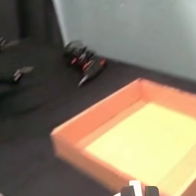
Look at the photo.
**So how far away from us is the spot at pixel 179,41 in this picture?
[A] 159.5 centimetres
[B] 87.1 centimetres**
B

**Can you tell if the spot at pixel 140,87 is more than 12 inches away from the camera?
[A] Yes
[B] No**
A

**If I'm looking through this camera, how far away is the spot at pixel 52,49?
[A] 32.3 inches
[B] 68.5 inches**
A

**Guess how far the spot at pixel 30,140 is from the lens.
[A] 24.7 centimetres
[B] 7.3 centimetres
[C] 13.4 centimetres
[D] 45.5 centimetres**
D

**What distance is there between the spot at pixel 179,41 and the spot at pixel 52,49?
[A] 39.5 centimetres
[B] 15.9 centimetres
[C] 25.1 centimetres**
A

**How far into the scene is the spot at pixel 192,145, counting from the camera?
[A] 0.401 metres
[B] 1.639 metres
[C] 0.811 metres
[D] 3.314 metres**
A

